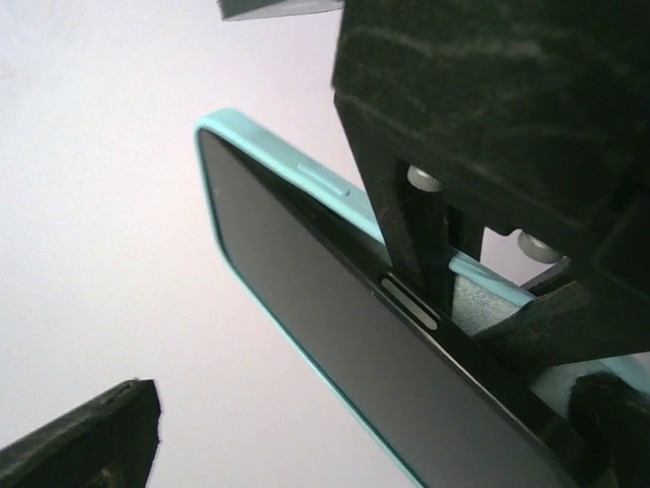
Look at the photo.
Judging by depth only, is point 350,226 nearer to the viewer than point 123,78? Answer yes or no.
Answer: yes
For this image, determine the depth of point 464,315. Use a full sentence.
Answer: Seen from the camera, point 464,315 lies at a depth of 3.9in.
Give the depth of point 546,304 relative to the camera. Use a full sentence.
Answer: From the viewpoint of this photo, point 546,304 is 2.9in away.
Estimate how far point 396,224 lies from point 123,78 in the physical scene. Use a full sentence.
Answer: The 3D distance between point 123,78 and point 396,224 comes to 17.3in.
